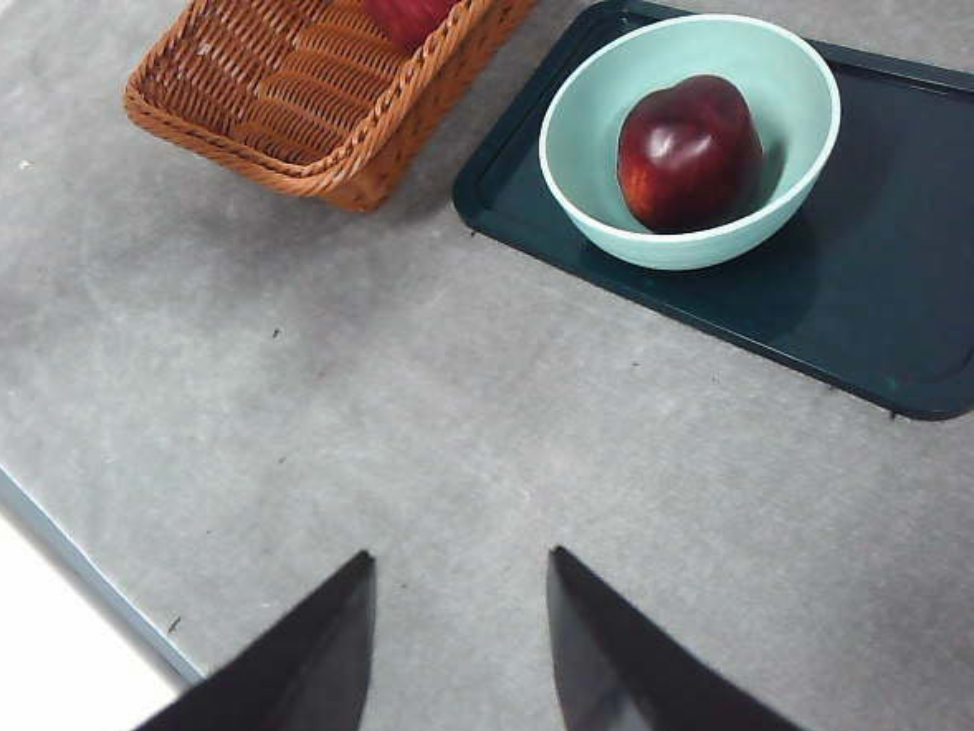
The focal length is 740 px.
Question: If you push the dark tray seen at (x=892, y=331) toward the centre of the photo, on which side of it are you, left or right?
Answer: right

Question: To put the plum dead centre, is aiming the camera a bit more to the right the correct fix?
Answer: yes

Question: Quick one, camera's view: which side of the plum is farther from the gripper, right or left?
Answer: right

